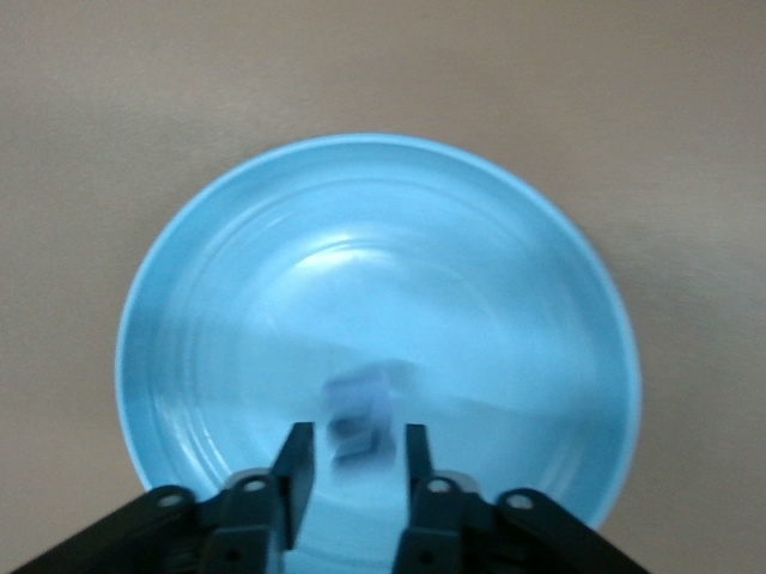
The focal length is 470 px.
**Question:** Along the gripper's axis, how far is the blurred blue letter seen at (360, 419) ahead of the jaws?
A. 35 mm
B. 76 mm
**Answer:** A

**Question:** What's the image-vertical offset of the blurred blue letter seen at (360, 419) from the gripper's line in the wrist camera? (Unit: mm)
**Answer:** up: 5 mm

